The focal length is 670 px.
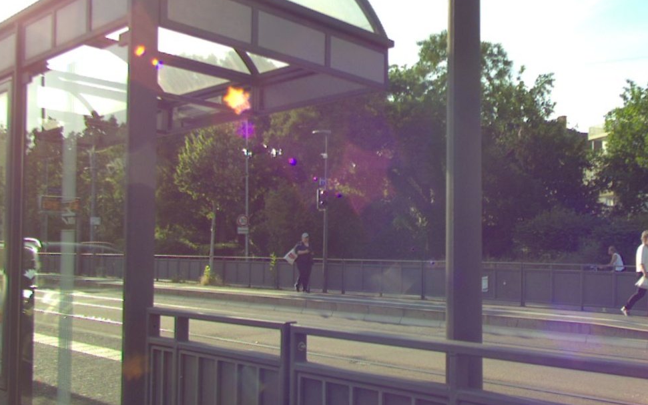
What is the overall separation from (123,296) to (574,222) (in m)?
17.2

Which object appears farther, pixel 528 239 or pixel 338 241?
pixel 338 241

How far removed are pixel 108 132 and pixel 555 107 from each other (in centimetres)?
3809

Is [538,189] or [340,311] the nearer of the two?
[340,311]

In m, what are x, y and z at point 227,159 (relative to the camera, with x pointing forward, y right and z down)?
(22.16, -3.12, -1.37)

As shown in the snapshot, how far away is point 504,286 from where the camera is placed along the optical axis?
1491 centimetres

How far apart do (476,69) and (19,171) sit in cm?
312

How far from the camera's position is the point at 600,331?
10.4 m

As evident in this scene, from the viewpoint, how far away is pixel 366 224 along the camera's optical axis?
34.4 m

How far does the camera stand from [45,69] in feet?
14.0

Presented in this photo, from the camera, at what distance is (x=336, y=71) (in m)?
4.16

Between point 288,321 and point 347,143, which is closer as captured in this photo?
point 288,321

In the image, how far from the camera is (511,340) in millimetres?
11179

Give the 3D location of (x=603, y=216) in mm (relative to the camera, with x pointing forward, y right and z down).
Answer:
(27219, 11814, 570)

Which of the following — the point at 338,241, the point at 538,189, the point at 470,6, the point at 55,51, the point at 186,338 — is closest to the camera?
the point at 470,6

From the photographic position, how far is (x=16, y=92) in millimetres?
4171

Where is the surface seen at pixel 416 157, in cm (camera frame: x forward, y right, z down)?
(3001, 424, -199)

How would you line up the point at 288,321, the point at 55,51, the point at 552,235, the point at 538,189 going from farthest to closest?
1. the point at 538,189
2. the point at 552,235
3. the point at 288,321
4. the point at 55,51

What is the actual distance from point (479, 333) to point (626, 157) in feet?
70.8

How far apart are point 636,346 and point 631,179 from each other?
20820 millimetres

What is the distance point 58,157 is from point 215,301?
14.9 m

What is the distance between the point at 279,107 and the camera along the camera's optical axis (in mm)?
5192

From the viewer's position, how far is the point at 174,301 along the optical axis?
19.6m
